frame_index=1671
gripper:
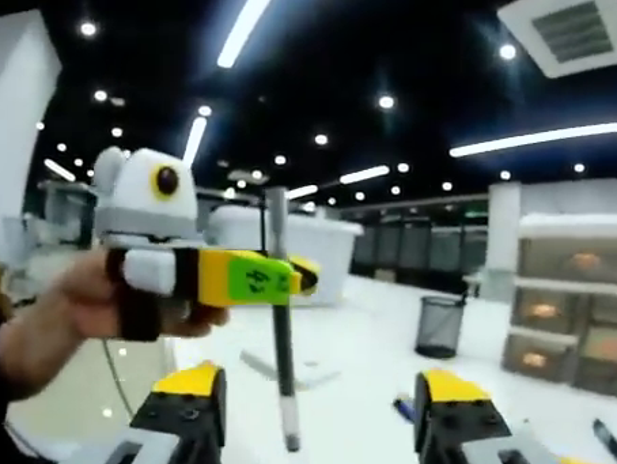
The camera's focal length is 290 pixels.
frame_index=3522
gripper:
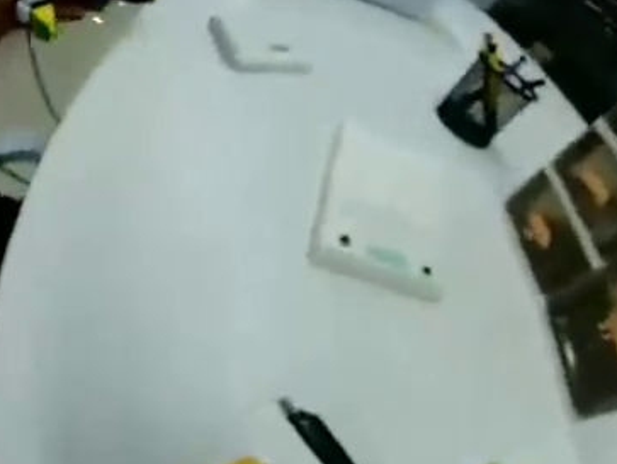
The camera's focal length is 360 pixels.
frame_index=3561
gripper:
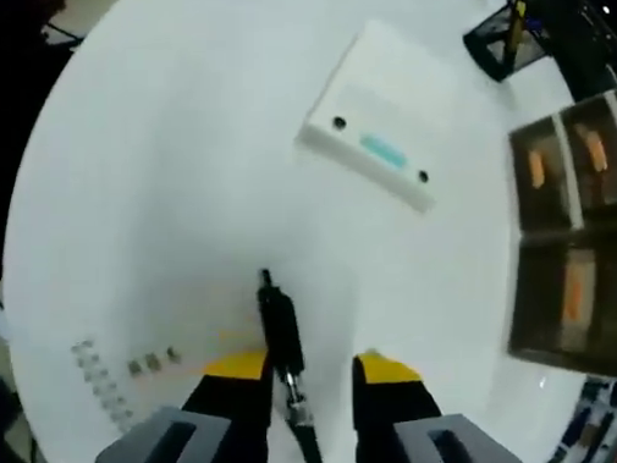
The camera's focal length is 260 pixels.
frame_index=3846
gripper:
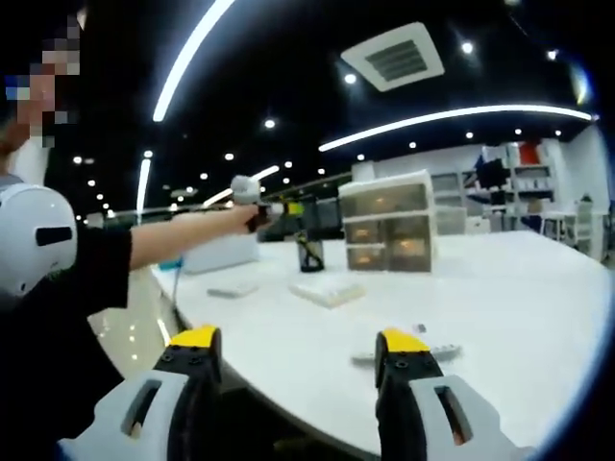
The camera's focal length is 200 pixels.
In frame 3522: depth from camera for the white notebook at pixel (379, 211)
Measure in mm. 240 mm
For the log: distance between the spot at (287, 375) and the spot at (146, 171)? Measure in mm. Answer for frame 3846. 4970 mm
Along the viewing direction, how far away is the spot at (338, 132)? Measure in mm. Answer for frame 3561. 129 mm
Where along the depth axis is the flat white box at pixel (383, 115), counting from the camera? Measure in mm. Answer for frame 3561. 139 mm
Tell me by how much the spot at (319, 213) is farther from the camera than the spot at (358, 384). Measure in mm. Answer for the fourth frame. 5680 mm
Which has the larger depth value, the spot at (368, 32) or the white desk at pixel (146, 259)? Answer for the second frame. The spot at (368, 32)
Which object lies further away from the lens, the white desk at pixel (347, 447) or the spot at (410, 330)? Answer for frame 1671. The spot at (410, 330)
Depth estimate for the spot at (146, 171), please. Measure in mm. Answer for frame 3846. 3390 mm
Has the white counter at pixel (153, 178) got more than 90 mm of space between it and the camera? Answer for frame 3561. Yes
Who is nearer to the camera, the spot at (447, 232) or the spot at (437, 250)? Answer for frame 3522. The spot at (437, 250)
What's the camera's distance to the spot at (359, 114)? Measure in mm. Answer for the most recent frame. 3119 mm
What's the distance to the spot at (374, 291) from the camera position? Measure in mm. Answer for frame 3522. 220 mm
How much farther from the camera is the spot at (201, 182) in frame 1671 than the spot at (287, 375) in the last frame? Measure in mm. 5669 mm
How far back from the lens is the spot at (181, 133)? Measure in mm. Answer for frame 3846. 2885 mm
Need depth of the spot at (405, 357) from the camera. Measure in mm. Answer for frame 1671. 420 mm
